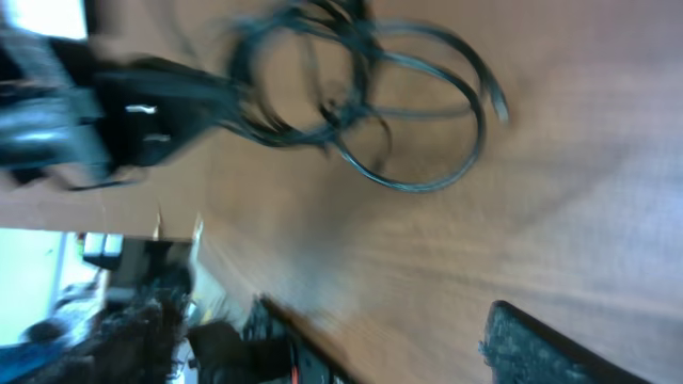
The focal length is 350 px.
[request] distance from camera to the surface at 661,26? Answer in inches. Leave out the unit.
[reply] 9.6
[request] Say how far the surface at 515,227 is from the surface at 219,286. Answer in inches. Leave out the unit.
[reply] 27.2
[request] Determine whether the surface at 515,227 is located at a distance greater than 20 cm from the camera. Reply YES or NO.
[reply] YES
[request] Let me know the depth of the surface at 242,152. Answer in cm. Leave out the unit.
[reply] 79.7
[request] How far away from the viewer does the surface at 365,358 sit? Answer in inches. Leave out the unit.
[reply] 16.7
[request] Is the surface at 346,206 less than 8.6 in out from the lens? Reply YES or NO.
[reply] NO
